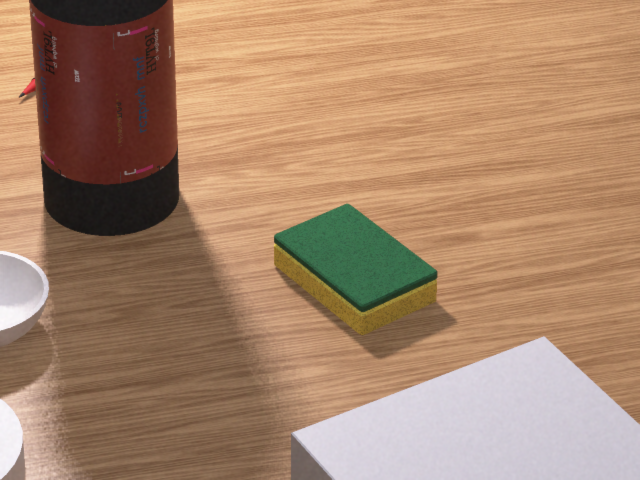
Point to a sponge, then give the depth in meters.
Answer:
[355, 268], 1.487 meters

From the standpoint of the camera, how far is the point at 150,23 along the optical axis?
4.850 ft

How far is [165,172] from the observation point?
61.05 inches

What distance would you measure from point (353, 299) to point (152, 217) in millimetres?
167

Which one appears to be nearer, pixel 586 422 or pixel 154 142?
pixel 586 422

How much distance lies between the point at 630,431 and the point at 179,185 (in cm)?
42.2

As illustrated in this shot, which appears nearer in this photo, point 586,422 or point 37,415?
point 586,422

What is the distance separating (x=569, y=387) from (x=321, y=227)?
0.834ft

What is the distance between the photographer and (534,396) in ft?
4.323

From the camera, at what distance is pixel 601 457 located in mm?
1278

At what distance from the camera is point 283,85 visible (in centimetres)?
170.0

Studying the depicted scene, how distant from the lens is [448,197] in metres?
1.591

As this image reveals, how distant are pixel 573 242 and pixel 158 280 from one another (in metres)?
0.264

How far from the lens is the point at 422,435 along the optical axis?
1.291 meters

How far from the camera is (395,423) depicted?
1.299 metres

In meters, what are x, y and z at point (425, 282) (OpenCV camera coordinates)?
(0.064, 0.026, 1.482)

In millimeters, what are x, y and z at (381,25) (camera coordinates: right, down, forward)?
(44, -155, 1767)

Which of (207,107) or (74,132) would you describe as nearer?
(74,132)
